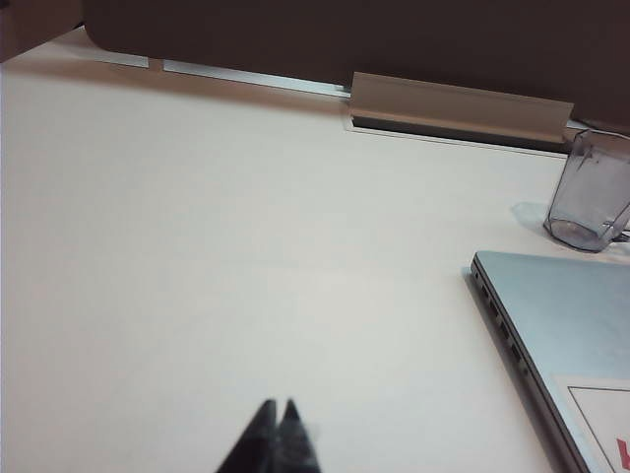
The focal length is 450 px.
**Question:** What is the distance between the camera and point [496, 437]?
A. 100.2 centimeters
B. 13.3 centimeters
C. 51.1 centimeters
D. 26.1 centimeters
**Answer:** D. 26.1 centimeters

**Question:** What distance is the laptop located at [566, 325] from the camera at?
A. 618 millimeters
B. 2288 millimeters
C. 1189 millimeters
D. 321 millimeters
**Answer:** D. 321 millimeters

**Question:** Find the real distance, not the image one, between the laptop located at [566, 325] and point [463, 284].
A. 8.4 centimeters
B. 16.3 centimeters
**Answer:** A. 8.4 centimeters

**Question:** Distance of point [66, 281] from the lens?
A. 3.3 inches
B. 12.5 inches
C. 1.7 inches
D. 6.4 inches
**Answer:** B. 12.5 inches

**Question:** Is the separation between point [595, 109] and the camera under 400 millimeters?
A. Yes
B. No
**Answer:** B. No

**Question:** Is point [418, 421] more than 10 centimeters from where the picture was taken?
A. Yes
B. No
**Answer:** A. Yes

